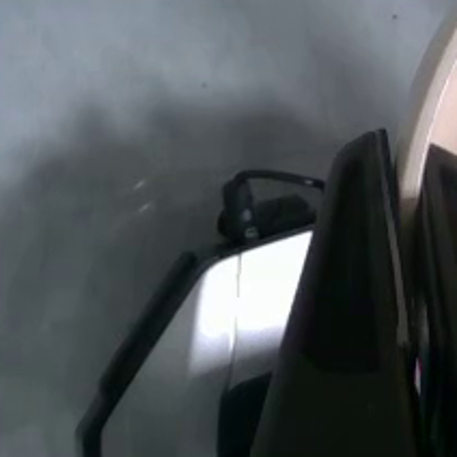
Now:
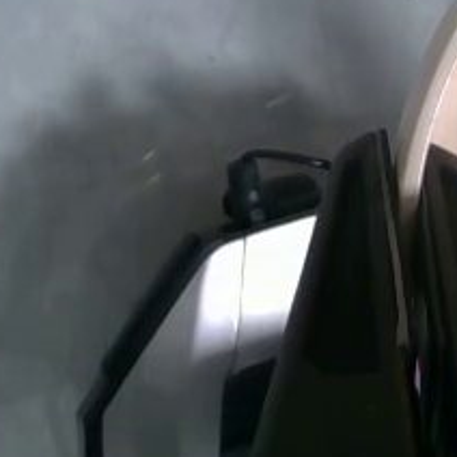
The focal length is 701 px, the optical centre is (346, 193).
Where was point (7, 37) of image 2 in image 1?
[6, 67]
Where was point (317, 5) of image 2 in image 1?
[308, 33]
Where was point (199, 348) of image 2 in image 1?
[195, 364]
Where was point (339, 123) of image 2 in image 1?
[331, 147]
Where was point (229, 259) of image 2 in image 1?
[225, 275]
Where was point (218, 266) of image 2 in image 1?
[214, 281]
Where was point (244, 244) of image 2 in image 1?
[239, 260]
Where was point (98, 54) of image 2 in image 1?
[94, 83]
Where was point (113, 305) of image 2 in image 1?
[110, 328]
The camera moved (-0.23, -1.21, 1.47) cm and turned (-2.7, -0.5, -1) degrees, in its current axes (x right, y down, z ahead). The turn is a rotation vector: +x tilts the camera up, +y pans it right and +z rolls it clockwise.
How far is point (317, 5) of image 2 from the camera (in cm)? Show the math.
In image 1: (308, 33)
Lens distortion: small
Without the rotation = (308, 33) rotated by (2.7, 0.5, 1) degrees = (317, -3)
Disparity in y = -3 - 5 = -8 px, too small to triangulate
Estimated depth ≈ 75.2 cm
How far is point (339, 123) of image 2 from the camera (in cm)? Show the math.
In image 1: (331, 147)
Lens distortion: small
Without the rotation = (331, 147) rotated by (2.7, 0.5, 1) degrees = (338, 114)
Disparity in y = 114 - 123 = -9 px, too small to triangulate
Estimated depth ≈ 77.5 cm
